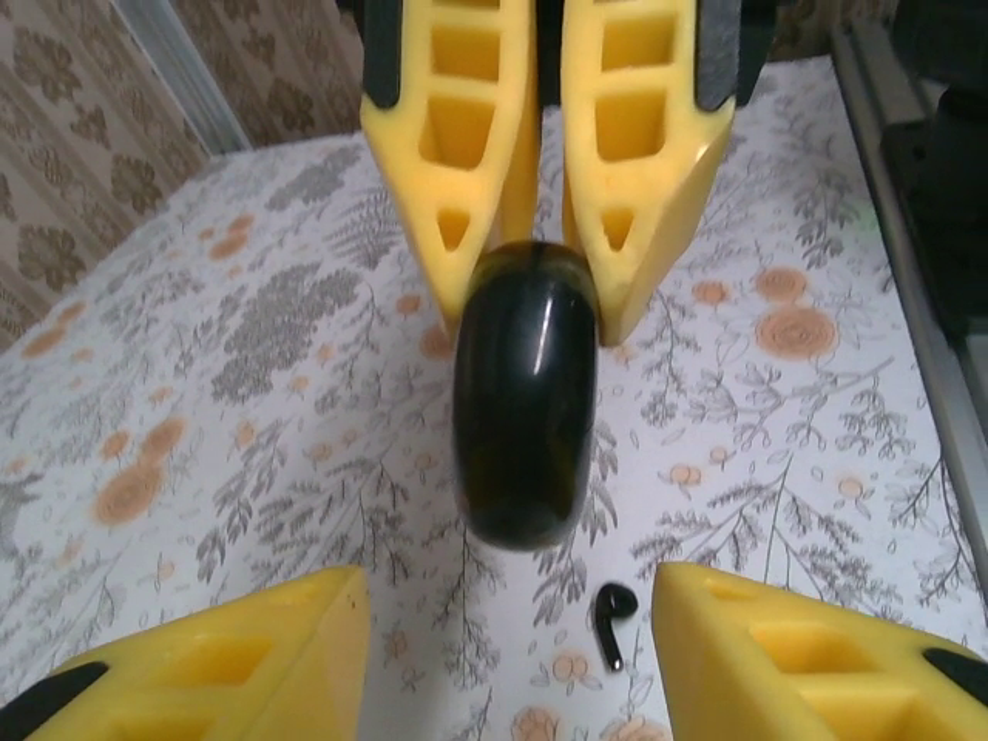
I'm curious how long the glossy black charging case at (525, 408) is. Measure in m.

0.046 m.

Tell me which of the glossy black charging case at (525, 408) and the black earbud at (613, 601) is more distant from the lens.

The black earbud.

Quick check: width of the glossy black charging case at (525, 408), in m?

0.020 m.

